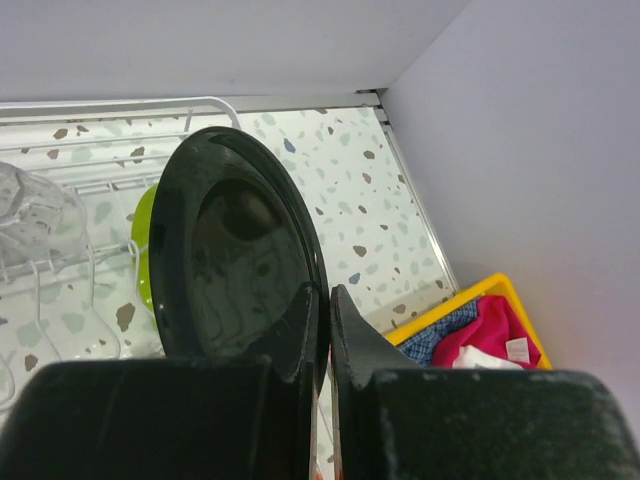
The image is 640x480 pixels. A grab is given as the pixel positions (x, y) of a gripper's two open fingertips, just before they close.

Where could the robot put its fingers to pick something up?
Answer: [[176, 93], [239, 153]]

